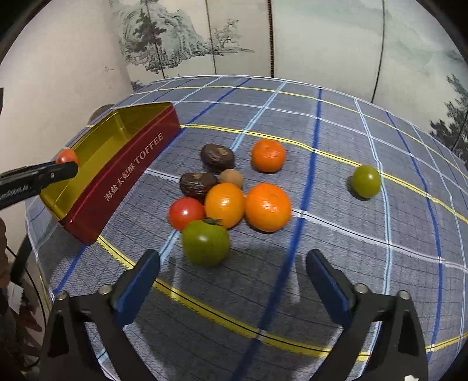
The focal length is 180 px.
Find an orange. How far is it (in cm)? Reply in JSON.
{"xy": [267, 202], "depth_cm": 13.6}
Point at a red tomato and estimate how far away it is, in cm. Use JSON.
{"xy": [187, 209], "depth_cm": 14.5}
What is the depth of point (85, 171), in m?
0.246
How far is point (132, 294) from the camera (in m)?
0.064
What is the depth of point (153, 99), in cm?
42.0
